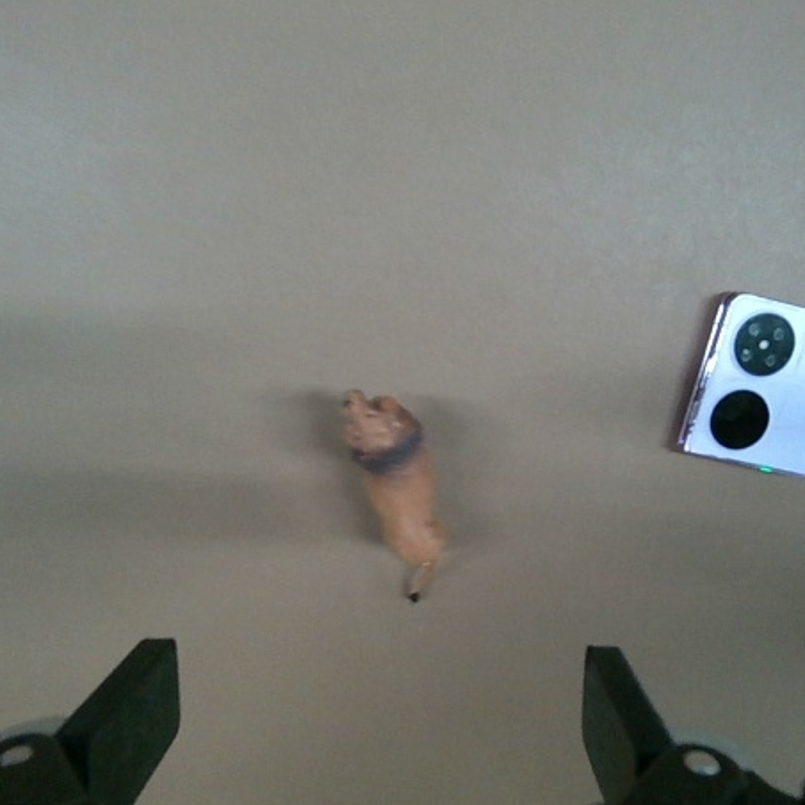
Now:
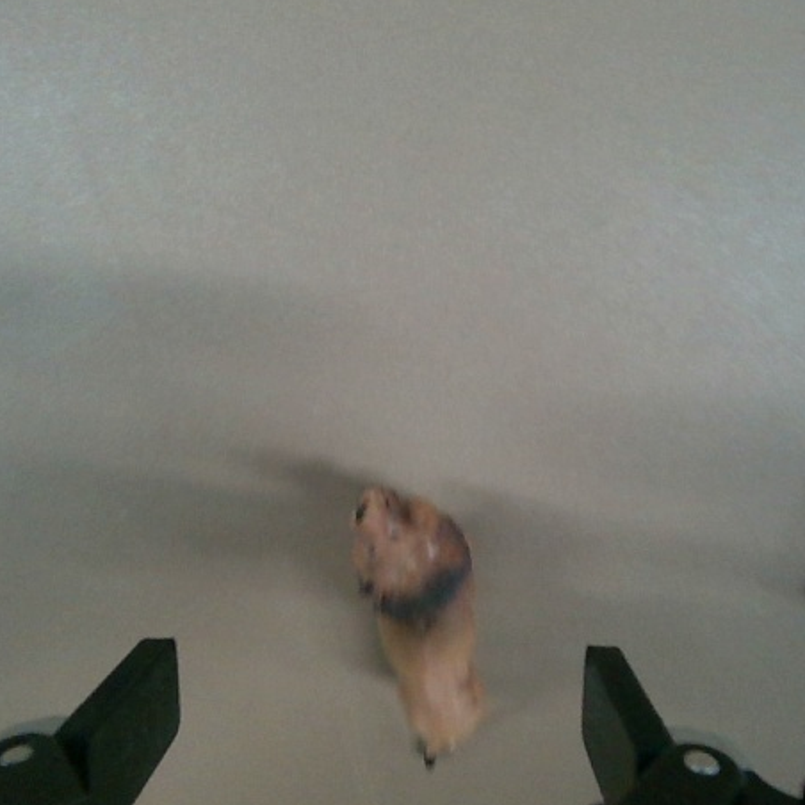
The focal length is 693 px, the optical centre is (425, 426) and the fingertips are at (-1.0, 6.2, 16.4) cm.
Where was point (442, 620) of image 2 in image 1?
[408, 474]
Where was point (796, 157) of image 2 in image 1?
[614, 143]
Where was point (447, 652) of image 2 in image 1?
[415, 499]
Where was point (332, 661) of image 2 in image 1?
[334, 534]
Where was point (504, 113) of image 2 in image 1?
[412, 130]
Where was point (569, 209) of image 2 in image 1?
[464, 193]
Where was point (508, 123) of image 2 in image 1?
[415, 137]
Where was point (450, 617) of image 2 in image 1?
[414, 472]
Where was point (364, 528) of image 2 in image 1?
[349, 411]
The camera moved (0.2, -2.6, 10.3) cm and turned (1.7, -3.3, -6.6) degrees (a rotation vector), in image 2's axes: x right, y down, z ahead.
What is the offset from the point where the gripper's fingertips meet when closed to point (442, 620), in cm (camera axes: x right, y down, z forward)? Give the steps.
Same point in image 1: (408, 474)
Lens distortion: small
With the camera's turn undone = (408, 474) rotated by (-1.7, 3.3, 6.6) degrees = (441, 495)
Disparity in y = 495 − 620 = -125 px
Pixels from centre = 495 − 426 = 69 px
Depth = (focal length × move down − pixels from centre × move ahead) ÷ disparity = (693 × (-2.6) − 69 × 10.3) ÷ (-125) = (-1801.8 − 710.7) ÷ (-125) = -2512.5 ÷ (-125) = 20.1 cm
Right of the camera = (x − centre x) × depth ÷ focal length = (442 − 425) × 20.1 ÷ 693 = 0.5 cm
Down from the camera = (y − centre y) × depth ÷ focal length = (620 − 426) × 20.1 ÷ 693 = 5.6 cm
From the fingertips = (right, down, depth) − fingertips = (0.5, 5.6, 20.1) − (-1.0, 6.2, 16.4) = (1.5, -0.6, 3.7) cm
Between the fingers? no
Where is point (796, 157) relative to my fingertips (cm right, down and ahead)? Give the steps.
Same point in image 1: (614, 143)
Lens distortion: small
With the camera's turn undone = (614, 143) rotated by (-1.7, 3.3, 6.6) degrees = (686, 188)
Disparity in x = 686 − 796 = -110 px
Pixels from centre = 686 − 425 = 261 px
Depth = (focal length × move right − pixels from centre × move ahead) ÷ disparity = (693 × 0.2 − 261 × 10.3) ÷ (-110) = (138.6 − 2688.3) ÷ (-110) = -2549.7 ÷ (-110) = 23.2 cm
Right of the camera ≈ 12.6 cm
Down from the camera ≈ -9.1 cm
From the fingertips = (right, down, depth) − fingertips = (12.6, -9.1, 23.2) − (-1.0, 6.2, 16.4) = (13.6, -15.3, 6.8) cm
Between the fingers? no
